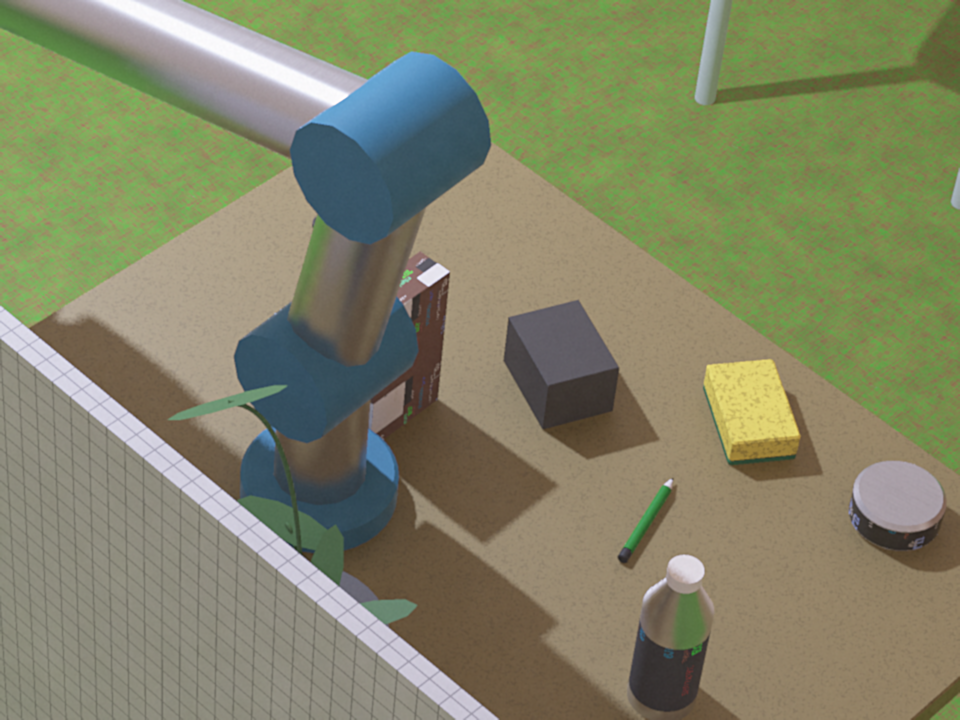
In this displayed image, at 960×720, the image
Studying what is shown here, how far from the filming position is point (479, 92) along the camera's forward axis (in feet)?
13.452

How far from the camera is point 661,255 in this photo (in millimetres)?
3908

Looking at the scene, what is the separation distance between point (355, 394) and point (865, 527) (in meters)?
0.500

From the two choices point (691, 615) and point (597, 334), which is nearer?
point (691, 615)

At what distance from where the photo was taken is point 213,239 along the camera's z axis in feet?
9.655

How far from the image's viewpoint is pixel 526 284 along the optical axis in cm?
293.2

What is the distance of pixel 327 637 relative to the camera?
2.010 metres

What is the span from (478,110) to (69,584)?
485 mm

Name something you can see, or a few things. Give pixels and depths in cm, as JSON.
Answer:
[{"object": "pen", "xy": [645, 522], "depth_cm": 272.1}, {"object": "bottle", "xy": [671, 643], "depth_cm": 250.3}]

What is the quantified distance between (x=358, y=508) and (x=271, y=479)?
0.083m

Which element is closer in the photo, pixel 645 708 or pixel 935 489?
pixel 645 708

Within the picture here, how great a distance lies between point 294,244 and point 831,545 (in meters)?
0.611

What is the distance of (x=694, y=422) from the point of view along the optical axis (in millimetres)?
2824

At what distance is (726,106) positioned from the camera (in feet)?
13.512

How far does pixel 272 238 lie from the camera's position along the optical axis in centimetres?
295.0

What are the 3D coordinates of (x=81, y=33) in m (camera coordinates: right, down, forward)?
(-0.329, -0.270, 2.499)

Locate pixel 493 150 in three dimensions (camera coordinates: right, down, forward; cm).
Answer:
(1.4, -21.2, 306.1)

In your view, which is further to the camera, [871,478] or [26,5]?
[871,478]
